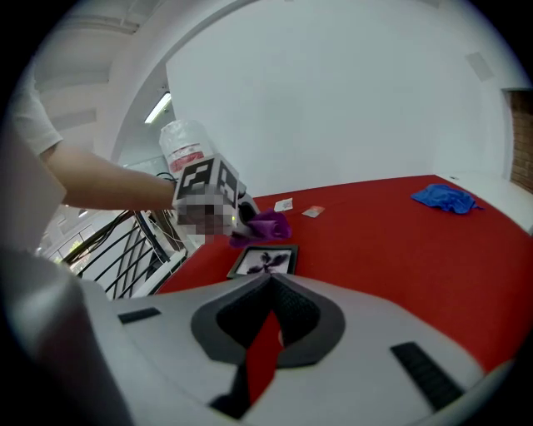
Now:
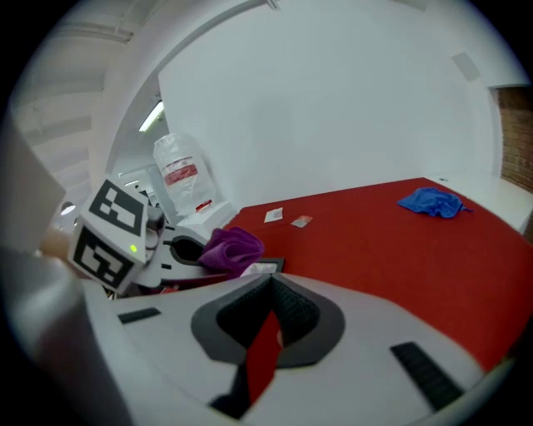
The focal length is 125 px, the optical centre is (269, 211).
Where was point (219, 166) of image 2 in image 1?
[227, 155]
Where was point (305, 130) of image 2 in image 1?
[317, 119]
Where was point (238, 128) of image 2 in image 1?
[248, 116]
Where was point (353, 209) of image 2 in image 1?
[367, 200]
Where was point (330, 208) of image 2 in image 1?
[342, 199]
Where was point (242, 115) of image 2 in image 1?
[253, 102]
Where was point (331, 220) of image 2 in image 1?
[345, 211]
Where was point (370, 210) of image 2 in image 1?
[384, 203]
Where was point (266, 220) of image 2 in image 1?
[275, 210]
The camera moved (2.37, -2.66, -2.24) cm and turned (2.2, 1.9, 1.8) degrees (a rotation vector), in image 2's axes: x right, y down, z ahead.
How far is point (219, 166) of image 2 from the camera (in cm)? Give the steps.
In image 1: (227, 155)
Lens distortion: small
With the camera's turn undone = (227, 155) rotated by (-2.2, -1.9, -1.8) degrees = (221, 161)
Parallax in y = 161 - 166 = -5 px, too small to triangulate
Estimated depth: about 76.4 cm
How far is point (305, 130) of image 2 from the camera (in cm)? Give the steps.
In image 1: (317, 119)
Lens distortion: too large to triangulate
Estimated depth: about 56.1 cm
